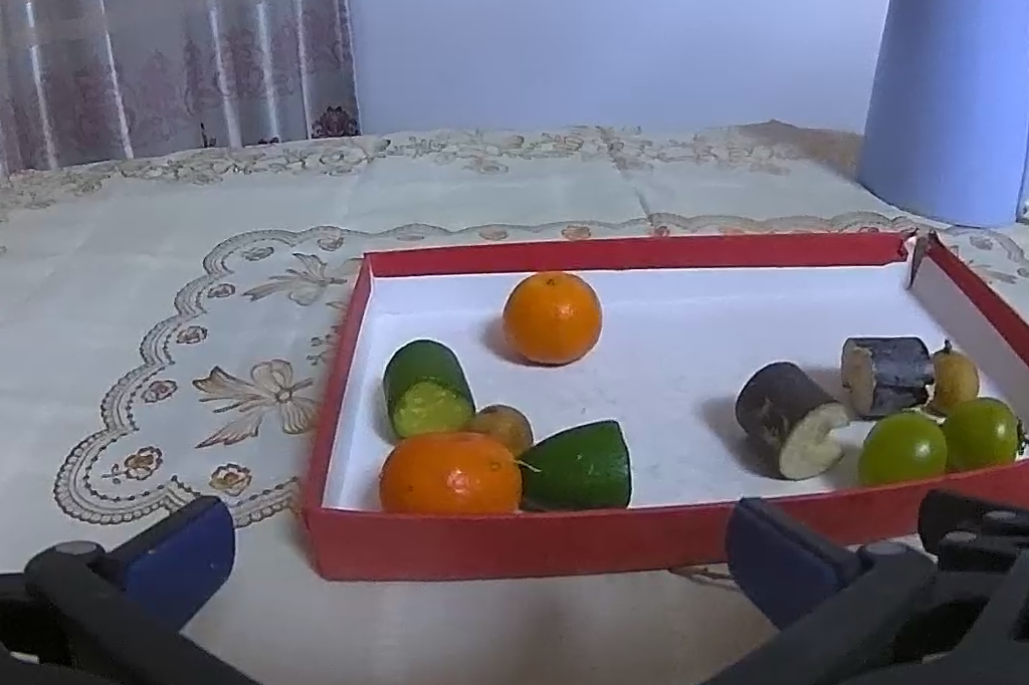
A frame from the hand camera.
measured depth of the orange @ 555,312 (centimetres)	31.9
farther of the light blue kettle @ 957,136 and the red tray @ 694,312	light blue kettle
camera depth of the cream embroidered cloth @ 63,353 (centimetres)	36.5
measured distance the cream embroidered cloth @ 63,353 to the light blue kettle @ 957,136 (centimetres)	61.8
